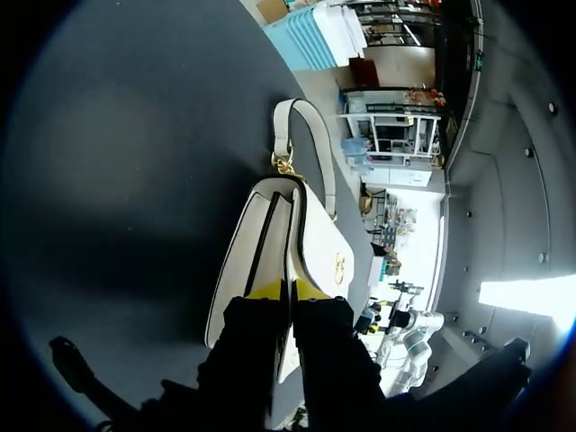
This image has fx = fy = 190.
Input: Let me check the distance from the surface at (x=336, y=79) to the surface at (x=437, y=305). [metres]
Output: Estimated: 6.46 metres.
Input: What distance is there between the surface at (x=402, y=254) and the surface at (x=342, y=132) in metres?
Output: ~4.28 metres
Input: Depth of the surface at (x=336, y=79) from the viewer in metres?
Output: 2.91 metres from the camera.
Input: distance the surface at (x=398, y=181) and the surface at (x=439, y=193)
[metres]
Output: Approximately 1.58 metres.
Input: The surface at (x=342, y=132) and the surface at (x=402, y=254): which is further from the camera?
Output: the surface at (x=402, y=254)
